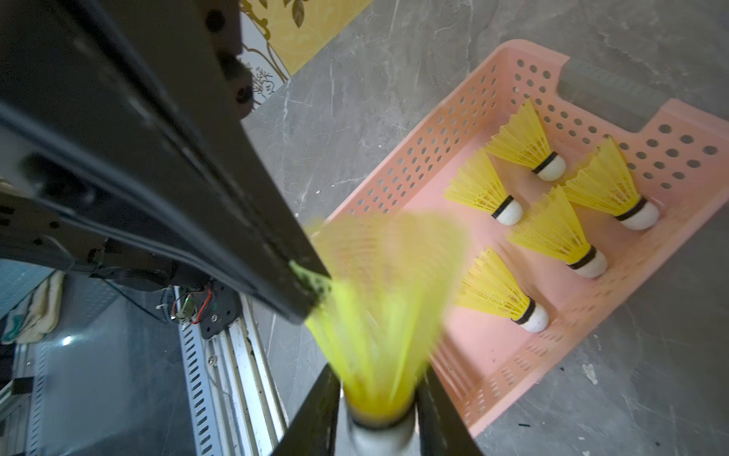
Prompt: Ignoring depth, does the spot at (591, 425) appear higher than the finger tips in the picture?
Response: no

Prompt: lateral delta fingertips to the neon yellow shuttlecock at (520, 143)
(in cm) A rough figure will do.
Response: right 15 centimetres

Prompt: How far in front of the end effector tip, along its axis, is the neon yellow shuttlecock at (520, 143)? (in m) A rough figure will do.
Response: approximately 0.21 metres

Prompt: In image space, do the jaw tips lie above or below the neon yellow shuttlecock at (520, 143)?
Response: below

